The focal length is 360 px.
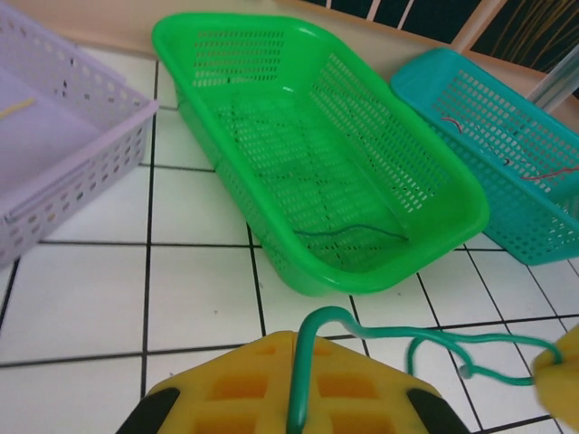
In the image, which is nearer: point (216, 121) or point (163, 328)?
point (163, 328)

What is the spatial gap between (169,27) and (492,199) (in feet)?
1.435

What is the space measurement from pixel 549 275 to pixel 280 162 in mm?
415

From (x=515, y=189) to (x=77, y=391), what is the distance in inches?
19.07

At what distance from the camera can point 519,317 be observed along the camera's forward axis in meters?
0.437

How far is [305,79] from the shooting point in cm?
52.8

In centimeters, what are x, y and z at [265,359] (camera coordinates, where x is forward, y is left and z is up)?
(7.5, 0.5, -3.0)

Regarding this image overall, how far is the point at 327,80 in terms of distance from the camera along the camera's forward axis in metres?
0.510

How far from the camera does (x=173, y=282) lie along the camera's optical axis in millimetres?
320

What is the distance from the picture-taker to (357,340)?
1.137 feet

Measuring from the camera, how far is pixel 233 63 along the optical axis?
0.477 metres

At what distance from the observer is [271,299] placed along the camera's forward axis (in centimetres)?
34.2

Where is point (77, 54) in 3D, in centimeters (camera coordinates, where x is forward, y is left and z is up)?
(33.6, 20.0, 15.6)

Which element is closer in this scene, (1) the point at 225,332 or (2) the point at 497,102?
(1) the point at 225,332

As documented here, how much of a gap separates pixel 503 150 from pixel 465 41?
20.1cm

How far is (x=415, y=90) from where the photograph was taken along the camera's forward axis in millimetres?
582

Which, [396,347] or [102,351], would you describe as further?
[396,347]

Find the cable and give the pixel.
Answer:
(427, 335)
